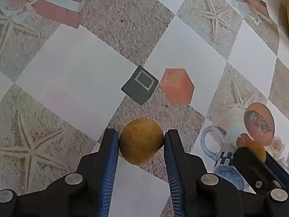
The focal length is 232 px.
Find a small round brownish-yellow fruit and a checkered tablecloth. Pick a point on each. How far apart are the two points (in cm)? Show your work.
Small round brownish-yellow fruit: at (142, 141), depth ≈ 11.8 cm
Checkered tablecloth: at (67, 50), depth ≈ 15.2 cm
Offset across the image ≈ 7.2 cm
Depth offset = 15.2 - 11.8 = 3.4 cm
Distance = sqrt(offset across the image^2 + depth offset^2) = sqrt(7.2^2 + 3.4^2) = 8.0 cm
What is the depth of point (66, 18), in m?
0.157
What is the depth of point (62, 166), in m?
0.130
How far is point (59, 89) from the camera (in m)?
0.143
